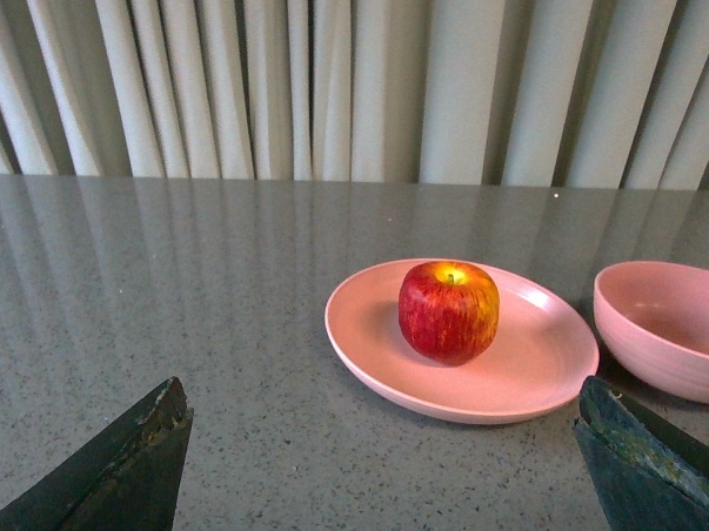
[request] Current distance from fingertips to the plate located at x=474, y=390 in centimeters? Just the number.
[reply] 23.5
[request] Relative to the hand, does the apple fall on the left or right?
[reply] right
[request] Give the along-axis distance from the fingertip plane to the apple. [centimeters] Just the number.
[reply] 17.5
